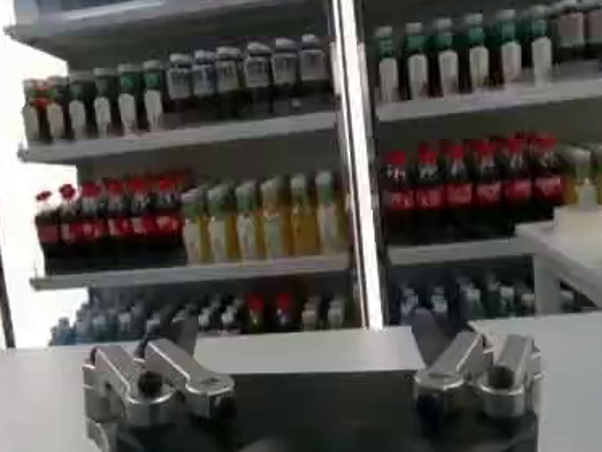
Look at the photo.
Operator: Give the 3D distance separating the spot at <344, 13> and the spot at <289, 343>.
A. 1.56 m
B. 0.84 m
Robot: B
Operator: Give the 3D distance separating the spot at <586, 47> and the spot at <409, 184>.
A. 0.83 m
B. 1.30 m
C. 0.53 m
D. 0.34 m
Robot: C
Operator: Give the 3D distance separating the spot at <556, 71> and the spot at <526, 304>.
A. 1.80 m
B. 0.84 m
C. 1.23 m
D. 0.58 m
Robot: D
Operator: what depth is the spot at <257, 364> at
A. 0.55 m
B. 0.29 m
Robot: A
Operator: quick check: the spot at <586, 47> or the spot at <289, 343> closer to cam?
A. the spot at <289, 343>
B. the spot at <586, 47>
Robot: A
